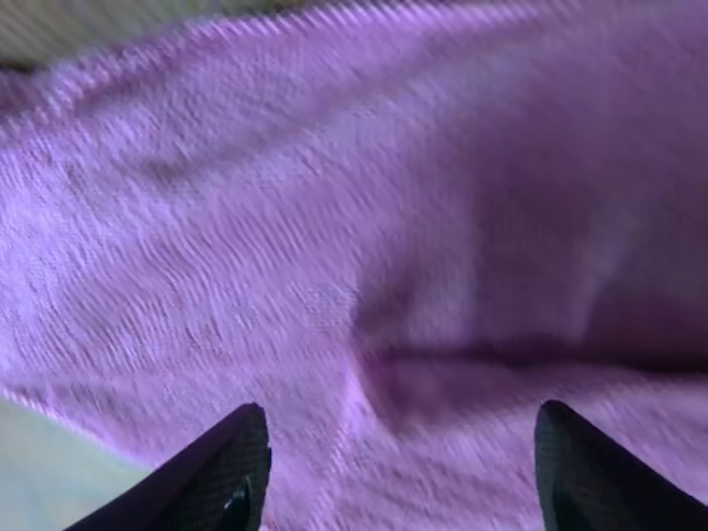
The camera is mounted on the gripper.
[request] What up/down adjustment of the end effector, in its own frame, centers it on the cloth at pixel 394,221? A rough figure will do. Write numbers in words.
[reply] up by three centimetres
[request] Determine if the end effector, advanced 2.5 centimetres along its pointing direction, would still be short of the cloth at pixel 394,221.
[reply] yep
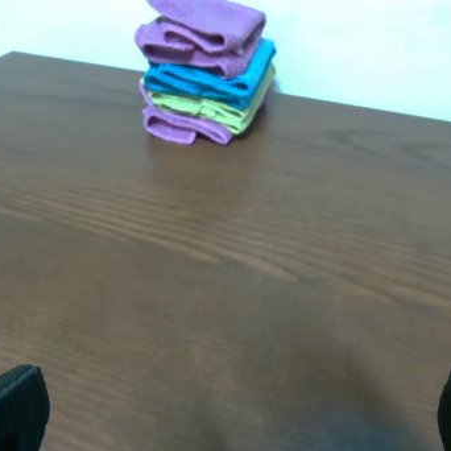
[request] What up/down adjustment of the end effector, in its own frame, centers it on the cloth at pixel 177,79? A rough figure will do. Write numbers in words.
[reply] up by two centimetres
[request] Determine if the end effector, advanced 70 centimetres along its pointing direction, would still be short of the cloth at pixel 177,79.
[reply] nope
